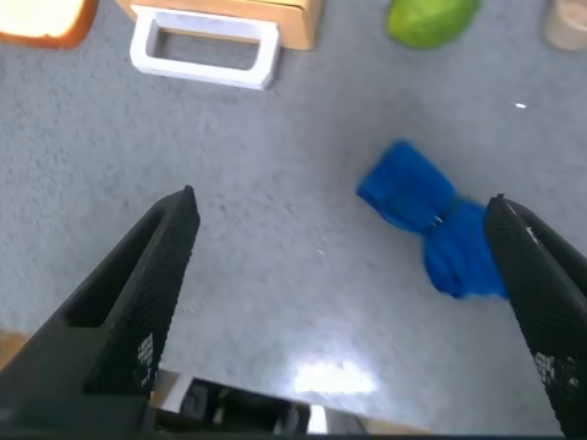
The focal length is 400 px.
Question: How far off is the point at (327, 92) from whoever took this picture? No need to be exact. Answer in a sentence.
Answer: The z-distance from the camera to the point at (327, 92) is 41 cm.

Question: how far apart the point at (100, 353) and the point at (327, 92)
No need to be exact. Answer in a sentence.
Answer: The distance separating the point at (100, 353) and the point at (327, 92) is roughly 38 cm.

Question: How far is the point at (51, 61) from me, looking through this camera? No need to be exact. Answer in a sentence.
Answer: Looking through the camera, the point at (51, 61) is about 46 cm away.

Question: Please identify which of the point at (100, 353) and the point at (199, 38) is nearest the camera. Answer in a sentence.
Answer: In the comparison between the point at (100, 353) and the point at (199, 38), the closer to the camera is the point at (100, 353).

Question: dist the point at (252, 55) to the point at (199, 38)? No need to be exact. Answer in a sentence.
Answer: From the point at (252, 55) to the point at (199, 38) it is 6 cm.

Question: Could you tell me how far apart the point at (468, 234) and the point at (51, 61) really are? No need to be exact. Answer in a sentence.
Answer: The direct distance between the point at (468, 234) and the point at (51, 61) works out to 48 cm.

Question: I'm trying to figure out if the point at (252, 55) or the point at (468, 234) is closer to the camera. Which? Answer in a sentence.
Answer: Depth-wise, of the point at (252, 55) and the point at (468, 234), the nearer is the point at (468, 234).

